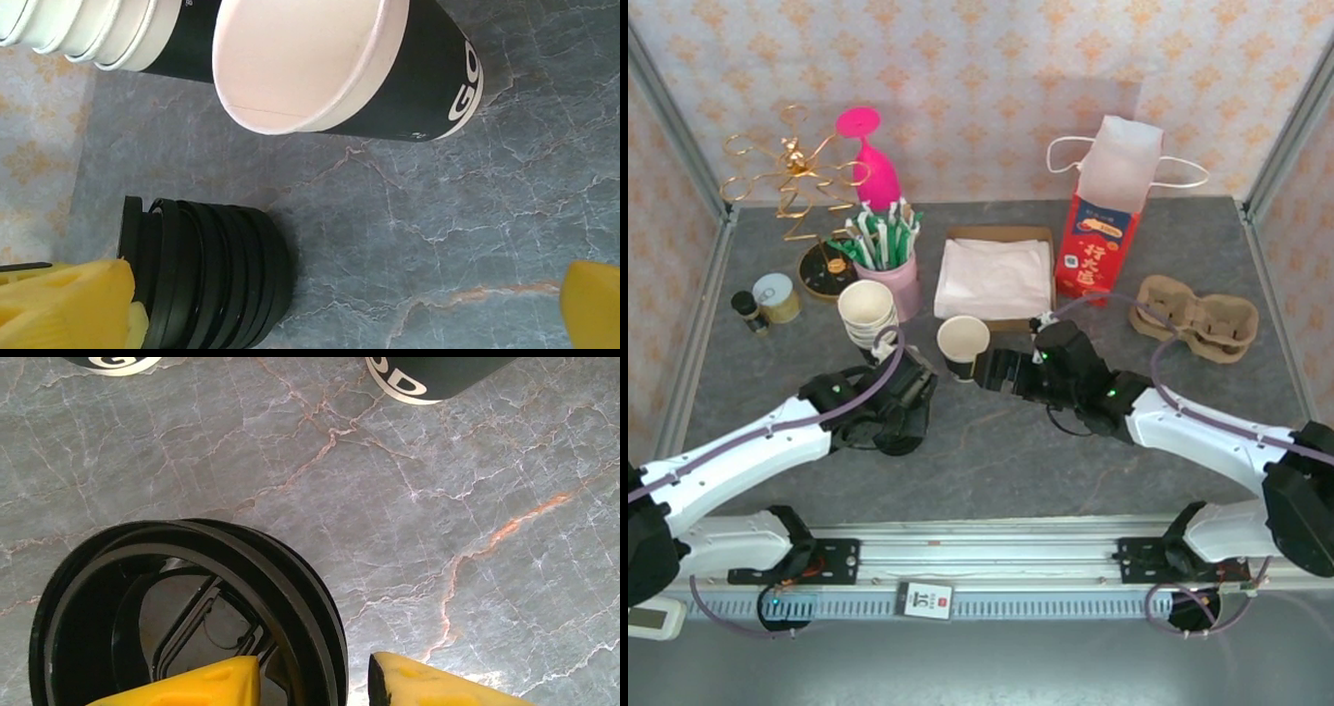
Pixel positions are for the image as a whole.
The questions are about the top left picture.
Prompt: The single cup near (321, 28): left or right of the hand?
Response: left

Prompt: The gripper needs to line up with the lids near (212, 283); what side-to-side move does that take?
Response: left by 7.1 cm

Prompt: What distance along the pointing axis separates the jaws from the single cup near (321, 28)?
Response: 12.3 cm

